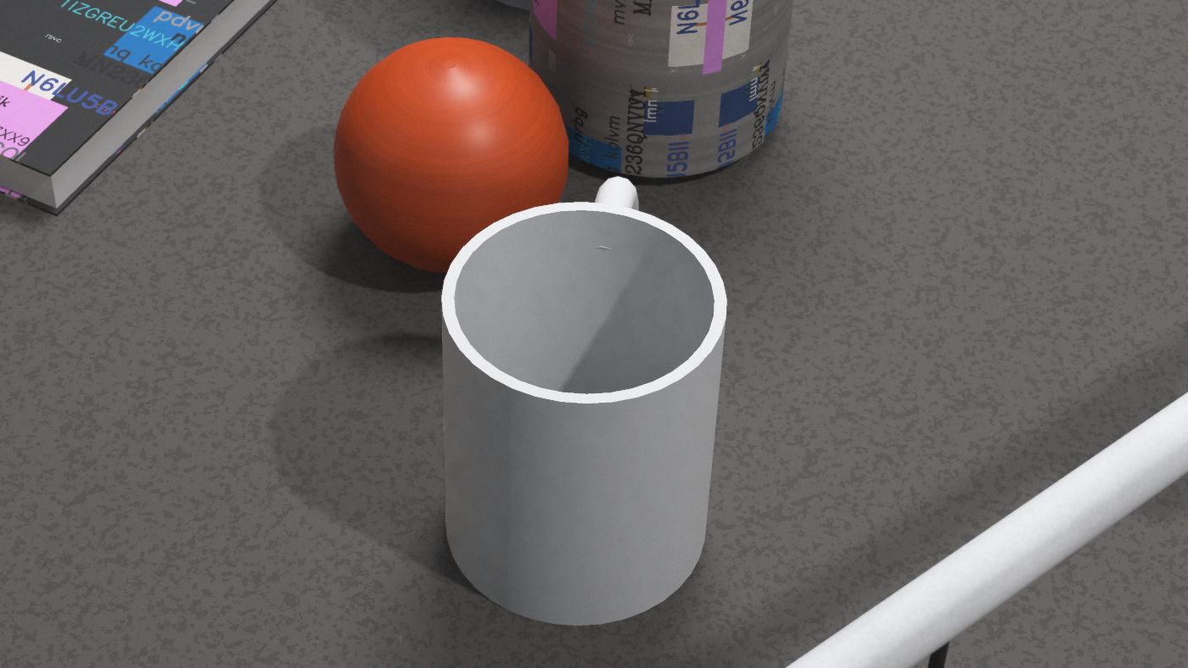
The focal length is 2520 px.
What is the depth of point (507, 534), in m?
0.624
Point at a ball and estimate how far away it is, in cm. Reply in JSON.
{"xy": [446, 147], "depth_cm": 68.3}
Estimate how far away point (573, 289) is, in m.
0.648
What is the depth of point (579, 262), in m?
0.641
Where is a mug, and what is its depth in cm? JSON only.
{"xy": [580, 464], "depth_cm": 59.8}
